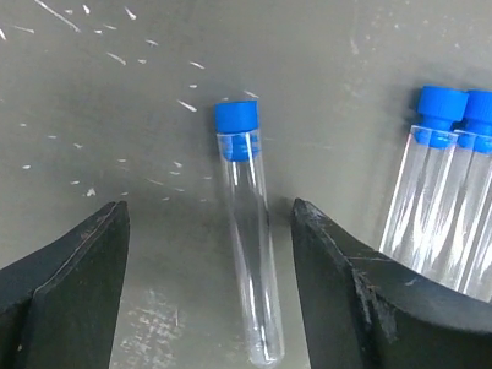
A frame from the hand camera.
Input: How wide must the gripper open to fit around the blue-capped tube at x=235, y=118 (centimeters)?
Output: roughly 1.2 cm
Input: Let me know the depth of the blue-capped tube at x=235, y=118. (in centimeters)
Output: 14.2 cm from the camera.
